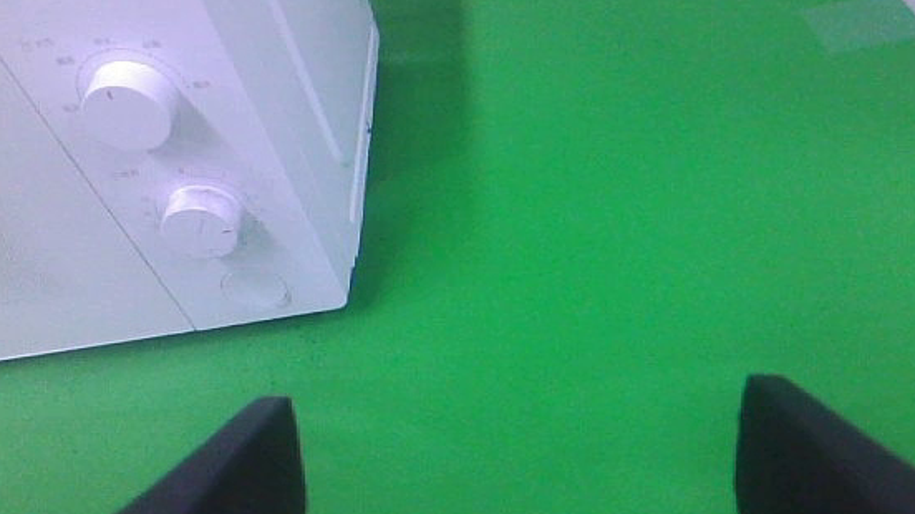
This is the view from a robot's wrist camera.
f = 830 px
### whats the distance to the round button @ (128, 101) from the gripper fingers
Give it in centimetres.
Around 28 centimetres.

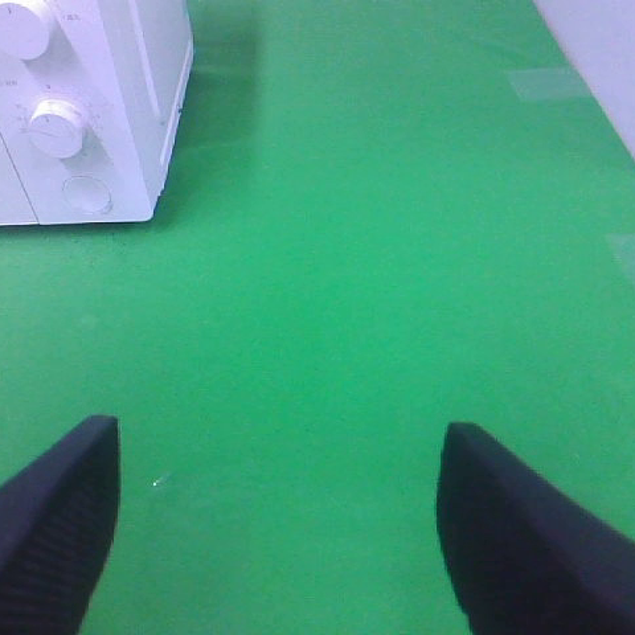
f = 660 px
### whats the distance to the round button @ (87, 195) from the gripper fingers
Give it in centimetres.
Around 42 centimetres.

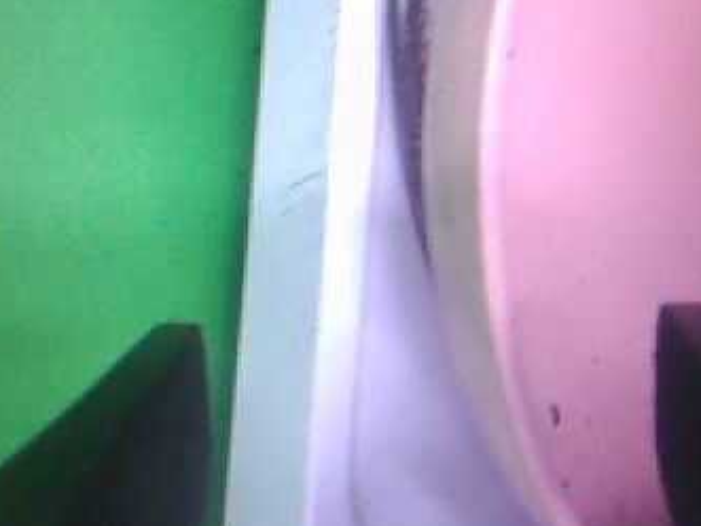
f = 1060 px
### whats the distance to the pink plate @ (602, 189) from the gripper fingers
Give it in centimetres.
Around 9 centimetres.

